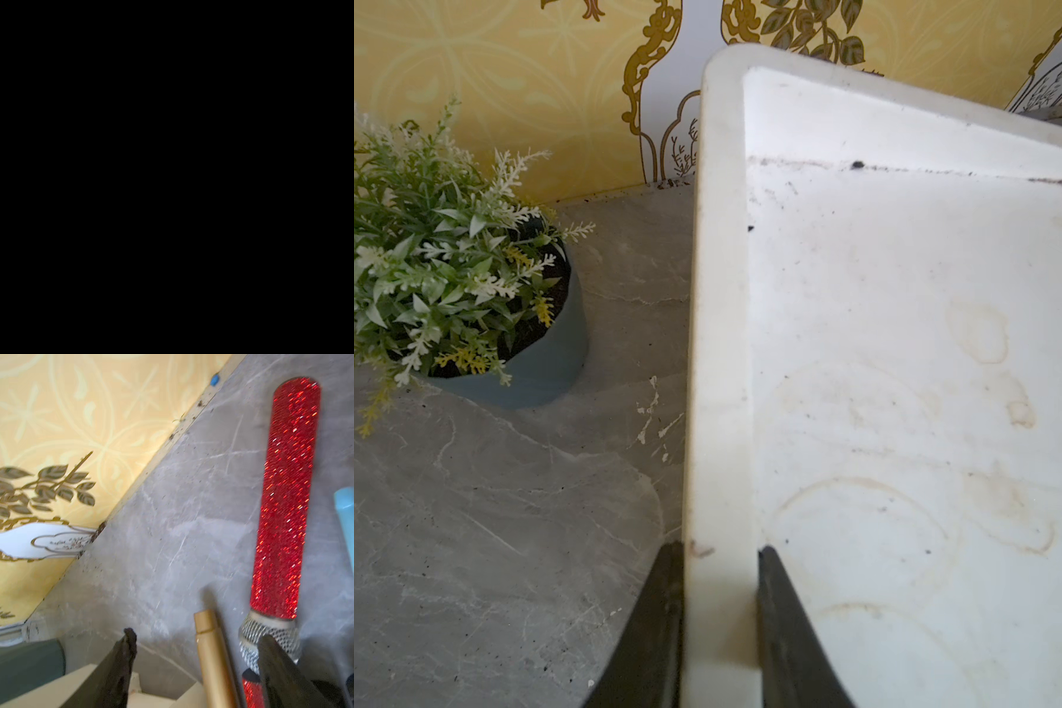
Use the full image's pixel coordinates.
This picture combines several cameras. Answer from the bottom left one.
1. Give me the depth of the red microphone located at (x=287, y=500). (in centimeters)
It's roughly 15.5 cm from the lens.
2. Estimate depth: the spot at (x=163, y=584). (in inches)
11.3 in or so.
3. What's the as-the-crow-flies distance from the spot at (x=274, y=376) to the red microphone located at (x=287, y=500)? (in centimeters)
I get 13.5 cm.
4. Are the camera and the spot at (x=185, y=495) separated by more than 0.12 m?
yes
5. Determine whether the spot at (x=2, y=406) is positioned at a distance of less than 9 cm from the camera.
no
